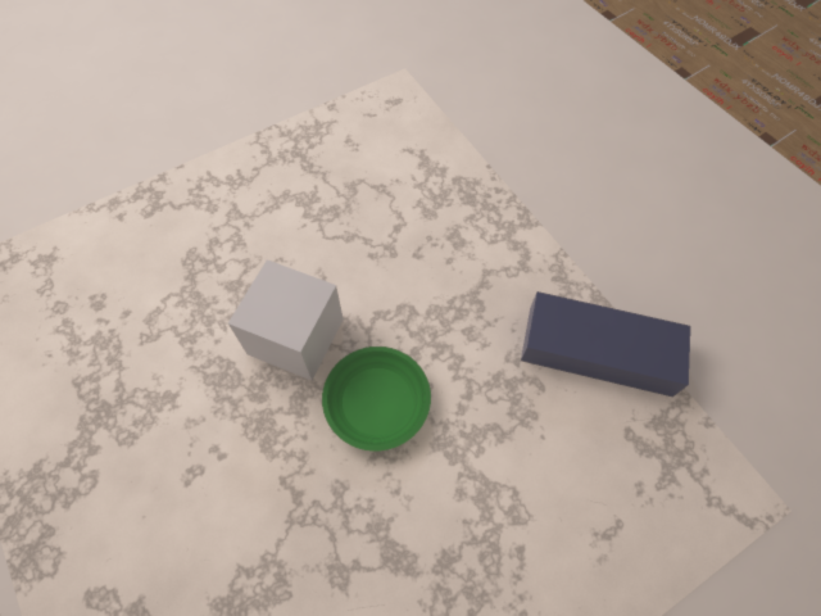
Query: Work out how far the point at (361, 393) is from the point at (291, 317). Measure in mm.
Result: 74
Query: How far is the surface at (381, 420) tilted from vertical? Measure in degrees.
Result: 90
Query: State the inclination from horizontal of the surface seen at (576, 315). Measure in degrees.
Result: 0
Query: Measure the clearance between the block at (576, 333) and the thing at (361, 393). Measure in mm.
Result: 71
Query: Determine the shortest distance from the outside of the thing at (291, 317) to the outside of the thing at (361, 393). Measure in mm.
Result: 12
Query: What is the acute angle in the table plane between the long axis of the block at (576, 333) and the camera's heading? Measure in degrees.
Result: 77
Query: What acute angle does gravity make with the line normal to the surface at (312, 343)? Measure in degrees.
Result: 89
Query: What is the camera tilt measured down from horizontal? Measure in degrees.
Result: 63
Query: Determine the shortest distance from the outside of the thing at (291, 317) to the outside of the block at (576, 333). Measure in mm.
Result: 135
